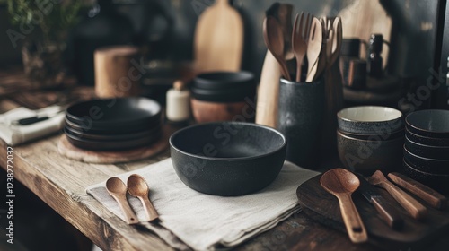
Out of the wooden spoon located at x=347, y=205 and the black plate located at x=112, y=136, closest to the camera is the wooden spoon.
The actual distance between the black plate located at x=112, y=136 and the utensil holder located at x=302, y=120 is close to 0.35 m.
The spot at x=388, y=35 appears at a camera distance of 1.41 m.
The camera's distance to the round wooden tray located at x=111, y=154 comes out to 1.39 m.
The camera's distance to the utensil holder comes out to 1.29 m.
